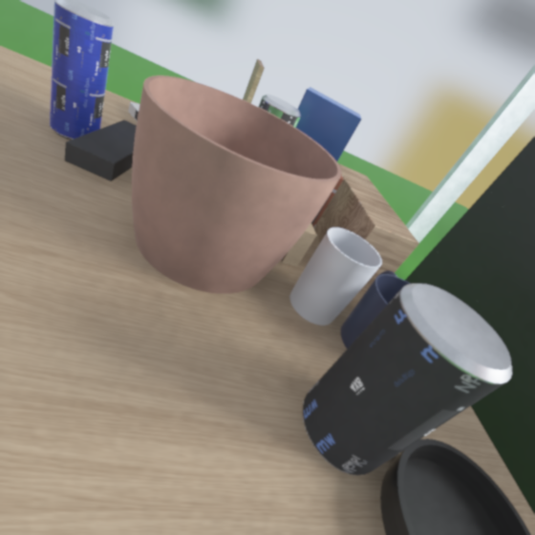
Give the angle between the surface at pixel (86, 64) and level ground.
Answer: approximately 90 deg
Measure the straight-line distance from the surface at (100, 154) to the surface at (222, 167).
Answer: approximately 215 millimetres
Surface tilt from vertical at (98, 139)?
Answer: approximately 90 deg
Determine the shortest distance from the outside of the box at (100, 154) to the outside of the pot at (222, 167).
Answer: approximately 54 millimetres
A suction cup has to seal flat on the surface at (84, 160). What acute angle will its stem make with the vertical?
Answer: approximately 90 deg
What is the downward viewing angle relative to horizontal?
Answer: approximately 33 deg
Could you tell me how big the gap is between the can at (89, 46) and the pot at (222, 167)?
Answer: approximately 123 millimetres
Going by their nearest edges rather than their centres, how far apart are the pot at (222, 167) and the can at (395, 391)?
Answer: approximately 92 millimetres
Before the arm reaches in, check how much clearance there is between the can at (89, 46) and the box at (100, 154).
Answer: approximately 4 millimetres
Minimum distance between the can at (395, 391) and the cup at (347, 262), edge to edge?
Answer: approximately 66 millimetres
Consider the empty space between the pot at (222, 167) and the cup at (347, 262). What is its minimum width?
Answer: approximately 18 millimetres
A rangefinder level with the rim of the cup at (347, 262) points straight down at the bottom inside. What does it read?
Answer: approximately 73 millimetres
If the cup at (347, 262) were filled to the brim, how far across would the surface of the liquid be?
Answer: approximately 54 millimetres
